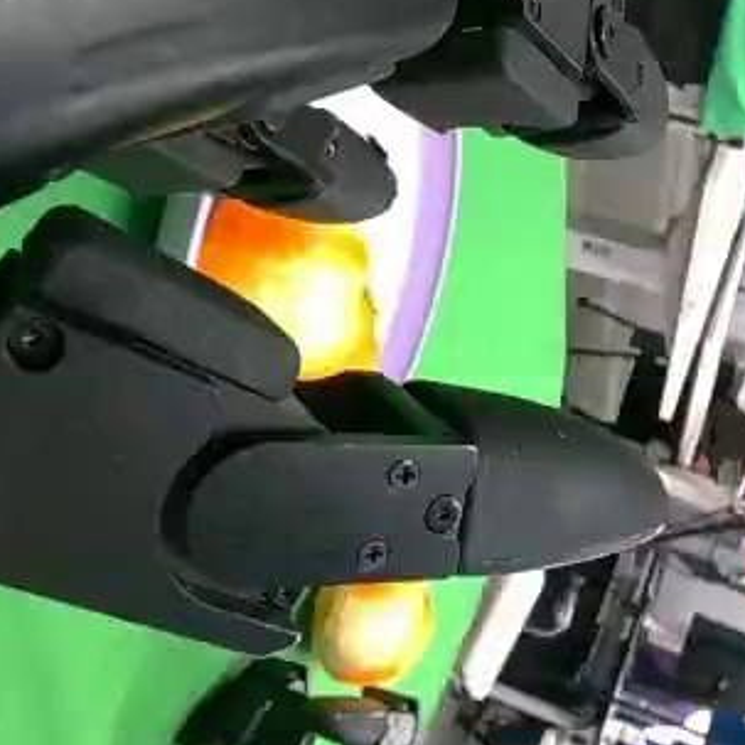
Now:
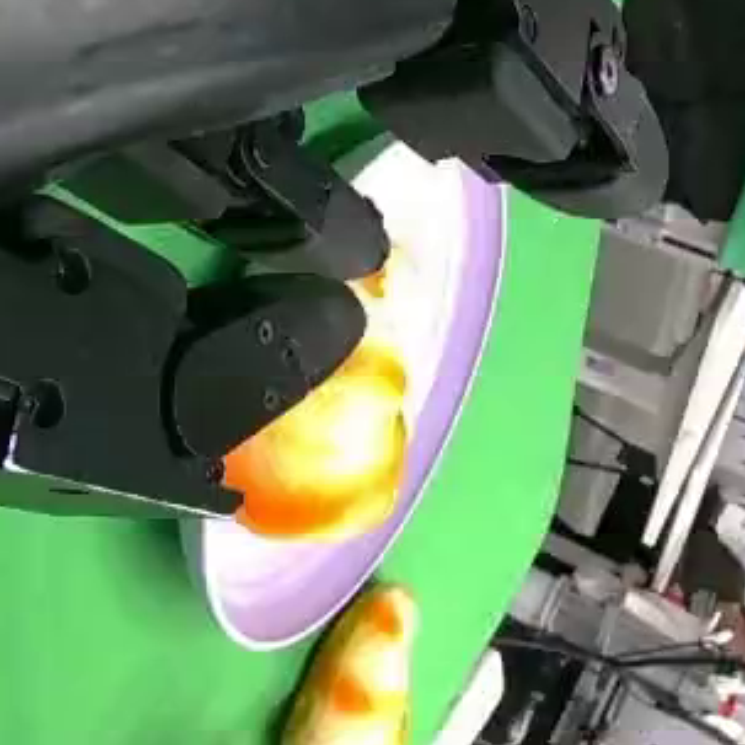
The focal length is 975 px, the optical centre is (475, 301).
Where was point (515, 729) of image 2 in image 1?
[561, 613]
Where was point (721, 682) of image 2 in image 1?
out of view
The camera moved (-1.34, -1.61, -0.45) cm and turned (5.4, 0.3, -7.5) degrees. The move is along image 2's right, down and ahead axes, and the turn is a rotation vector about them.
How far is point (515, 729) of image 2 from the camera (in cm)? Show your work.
In image 1: (561, 613)
Lens distortion: small
With the camera's turn undone = (561, 613) rotated by (-5.4, -0.3, 7.5) degrees = (510, 726)
Parallax in x = 510 - 515 = -5 px, too small to triangulate
Depth ≈ 316.8 cm
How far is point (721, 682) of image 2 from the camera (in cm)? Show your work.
In image 1: out of view, so can't triangulate
Depth ≈ 269.4 cm
